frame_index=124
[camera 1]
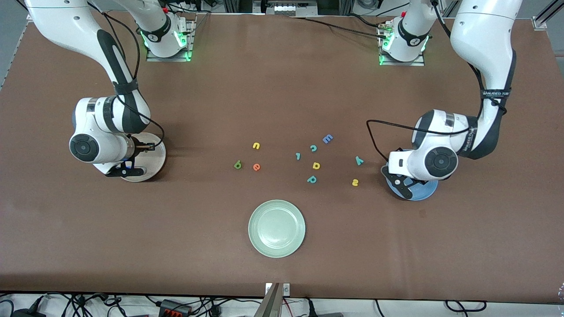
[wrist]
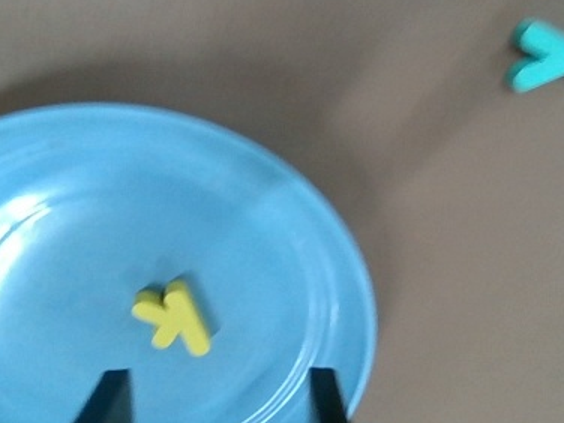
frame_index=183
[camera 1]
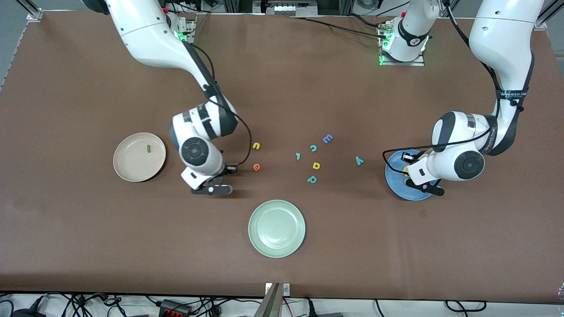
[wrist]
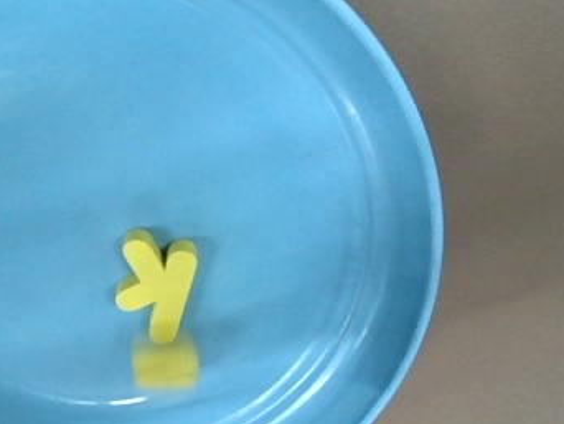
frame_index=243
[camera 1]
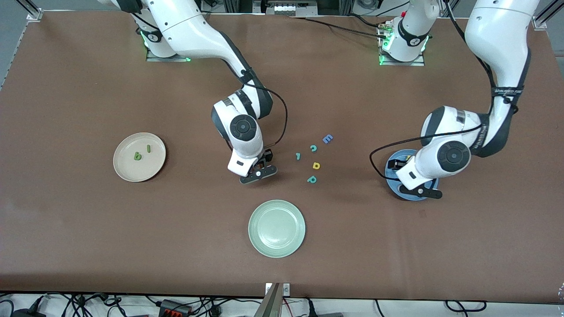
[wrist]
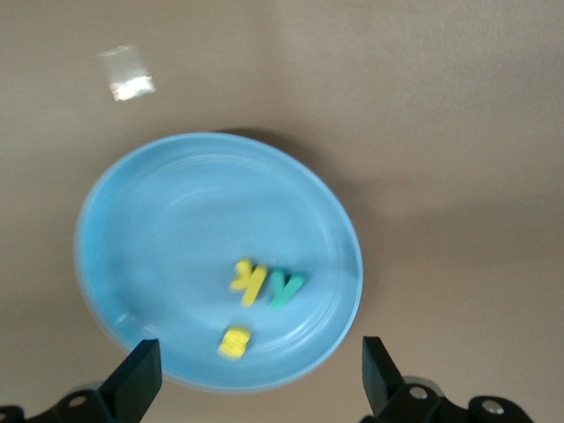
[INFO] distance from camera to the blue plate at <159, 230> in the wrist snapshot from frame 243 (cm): 24.4
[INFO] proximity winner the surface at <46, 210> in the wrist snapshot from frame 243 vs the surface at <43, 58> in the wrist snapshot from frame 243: surface at <43, 58> in the wrist snapshot from frame 243
